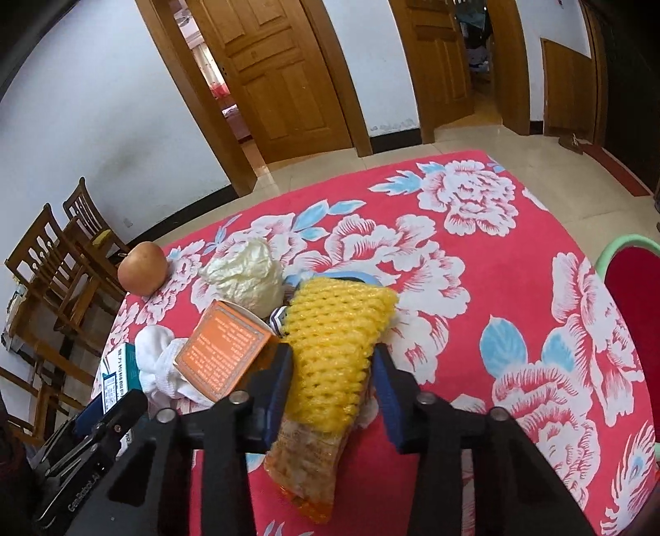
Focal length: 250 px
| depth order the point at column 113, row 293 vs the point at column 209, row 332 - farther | The point at column 113, row 293 |
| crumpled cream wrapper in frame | Yes |
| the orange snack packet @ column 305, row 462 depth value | 10 cm |
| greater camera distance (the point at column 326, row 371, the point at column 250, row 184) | The point at column 250, row 184 |
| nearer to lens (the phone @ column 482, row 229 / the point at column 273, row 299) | No phone in view |
